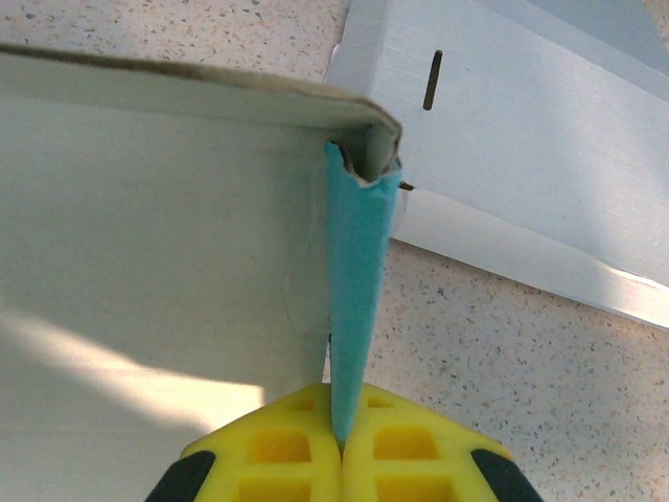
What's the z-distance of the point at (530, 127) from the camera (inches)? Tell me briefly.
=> Roughly 8.9 in from the viewpoint.
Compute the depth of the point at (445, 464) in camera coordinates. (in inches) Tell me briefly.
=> Depth: 2.3 in.
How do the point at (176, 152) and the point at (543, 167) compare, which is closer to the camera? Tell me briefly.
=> The point at (176, 152) is nearer the lens.
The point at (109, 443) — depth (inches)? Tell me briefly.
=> Approximately 5.6 in.
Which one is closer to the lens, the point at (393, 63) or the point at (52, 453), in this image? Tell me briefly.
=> Closer: the point at (52, 453)
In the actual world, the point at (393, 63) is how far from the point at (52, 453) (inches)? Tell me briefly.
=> Just about 8.9 in.
